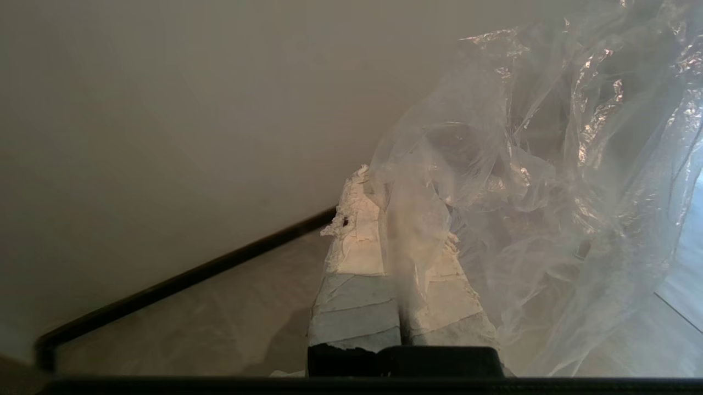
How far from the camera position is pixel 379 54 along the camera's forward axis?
678 mm

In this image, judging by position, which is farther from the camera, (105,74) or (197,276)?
(197,276)

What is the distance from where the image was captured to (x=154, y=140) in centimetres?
65.6

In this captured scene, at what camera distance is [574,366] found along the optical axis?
67.9 cm

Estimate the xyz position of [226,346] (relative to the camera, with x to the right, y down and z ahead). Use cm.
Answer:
(-26.5, 31.0, 74.5)

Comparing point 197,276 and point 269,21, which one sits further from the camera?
point 197,276

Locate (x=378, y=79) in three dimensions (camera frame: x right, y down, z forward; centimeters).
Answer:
(5.2, -23.8, 71.3)

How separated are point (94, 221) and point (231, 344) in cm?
35.8

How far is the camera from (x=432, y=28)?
678 millimetres

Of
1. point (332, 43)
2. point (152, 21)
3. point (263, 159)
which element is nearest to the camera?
point (152, 21)

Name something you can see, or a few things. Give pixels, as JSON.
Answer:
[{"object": "trash bag", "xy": [522, 181]}]

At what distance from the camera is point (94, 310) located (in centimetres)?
83.2

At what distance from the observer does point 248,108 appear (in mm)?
691

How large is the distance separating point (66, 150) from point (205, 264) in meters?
0.408

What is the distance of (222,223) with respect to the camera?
2.763ft

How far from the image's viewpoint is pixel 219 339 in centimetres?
75.7

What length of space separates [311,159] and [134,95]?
1.085 feet

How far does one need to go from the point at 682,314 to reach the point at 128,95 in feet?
3.708
